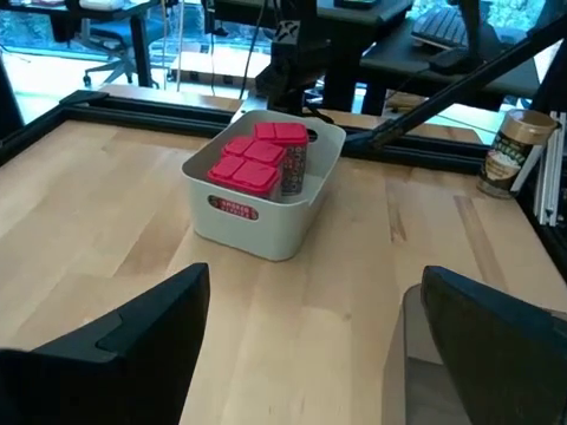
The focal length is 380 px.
Distance from camera to point (184, 210) minus distance to point (340, 322): what is it?
=> 11 centimetres
Give the depth of point (110, 72) relative to the camera.
=> 302 centimetres
camera to point (547, 162) distance pls
=> 51 centimetres
